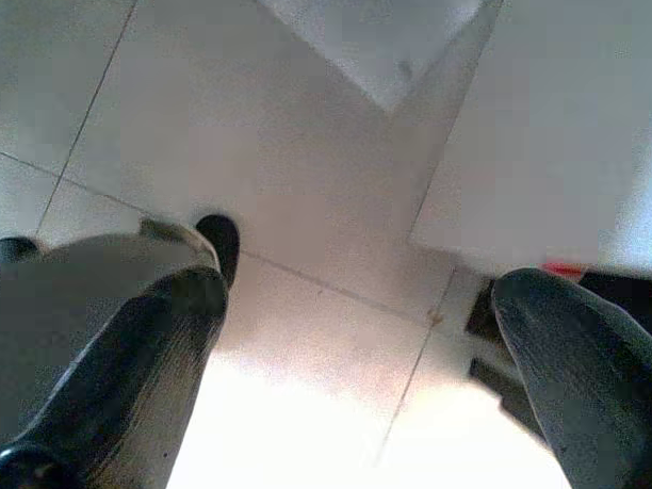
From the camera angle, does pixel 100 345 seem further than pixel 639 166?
No

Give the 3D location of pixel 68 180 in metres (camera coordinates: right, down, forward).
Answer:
(-0.361, -0.090, 0.600)

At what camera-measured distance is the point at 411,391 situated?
72.4 cm

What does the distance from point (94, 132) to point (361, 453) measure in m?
0.642

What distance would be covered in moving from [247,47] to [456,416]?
68.5cm

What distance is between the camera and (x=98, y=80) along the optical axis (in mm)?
594

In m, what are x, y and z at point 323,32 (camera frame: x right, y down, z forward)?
(-0.004, -0.313, 0.633)

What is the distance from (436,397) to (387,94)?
50.6cm

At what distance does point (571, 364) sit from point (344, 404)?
0.669 meters

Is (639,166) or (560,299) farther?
(639,166)

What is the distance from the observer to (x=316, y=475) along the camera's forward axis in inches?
27.50

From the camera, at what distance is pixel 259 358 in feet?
2.179

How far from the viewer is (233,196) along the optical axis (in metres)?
0.635

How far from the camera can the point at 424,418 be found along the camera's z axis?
0.733 metres

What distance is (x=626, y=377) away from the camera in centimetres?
6.2

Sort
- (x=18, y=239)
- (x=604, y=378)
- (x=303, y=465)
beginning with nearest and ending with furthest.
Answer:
(x=604, y=378) → (x=18, y=239) → (x=303, y=465)

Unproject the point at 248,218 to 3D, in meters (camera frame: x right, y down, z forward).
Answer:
(-0.115, -0.038, 0.642)

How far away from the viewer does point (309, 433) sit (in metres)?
0.690

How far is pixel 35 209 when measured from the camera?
1.962 feet

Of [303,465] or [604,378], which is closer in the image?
[604,378]

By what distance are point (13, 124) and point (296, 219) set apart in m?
0.409

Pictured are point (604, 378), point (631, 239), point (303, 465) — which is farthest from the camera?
point (303, 465)

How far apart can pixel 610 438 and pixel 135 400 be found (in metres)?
0.071
